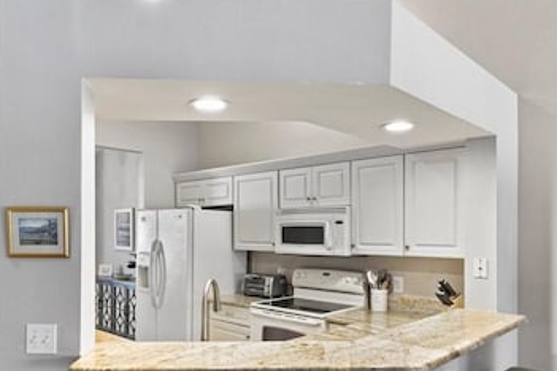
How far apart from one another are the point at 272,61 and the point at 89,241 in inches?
38.6

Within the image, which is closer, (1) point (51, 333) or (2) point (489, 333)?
(1) point (51, 333)

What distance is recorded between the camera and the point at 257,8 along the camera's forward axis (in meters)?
1.82

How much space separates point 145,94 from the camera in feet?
6.25

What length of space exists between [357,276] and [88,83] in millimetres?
2740

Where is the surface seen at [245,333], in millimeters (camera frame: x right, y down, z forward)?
(-297, 1301, 3996)

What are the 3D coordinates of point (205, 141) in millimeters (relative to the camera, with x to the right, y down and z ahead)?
(-885, -504, 5661)

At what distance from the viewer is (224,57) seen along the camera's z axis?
1779mm

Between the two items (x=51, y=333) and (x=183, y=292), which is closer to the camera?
(x=51, y=333)

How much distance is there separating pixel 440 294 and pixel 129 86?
2.52 metres

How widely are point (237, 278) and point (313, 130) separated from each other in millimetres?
1636

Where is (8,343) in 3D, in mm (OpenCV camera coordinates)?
(-990, 579, 1634)

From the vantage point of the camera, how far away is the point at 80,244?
5.50 feet

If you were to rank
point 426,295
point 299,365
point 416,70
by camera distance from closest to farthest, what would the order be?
1. point 299,365
2. point 416,70
3. point 426,295

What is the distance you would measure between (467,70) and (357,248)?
163cm

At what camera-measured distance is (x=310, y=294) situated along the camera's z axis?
4159 millimetres

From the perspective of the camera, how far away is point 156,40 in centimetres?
176

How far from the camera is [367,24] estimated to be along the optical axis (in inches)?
72.8

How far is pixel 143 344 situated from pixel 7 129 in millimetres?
977

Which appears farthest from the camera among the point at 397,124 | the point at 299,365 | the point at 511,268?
the point at 511,268

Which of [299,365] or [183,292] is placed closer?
[299,365]

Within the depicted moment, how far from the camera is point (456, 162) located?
314 cm

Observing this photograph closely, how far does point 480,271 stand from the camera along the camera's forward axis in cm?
291
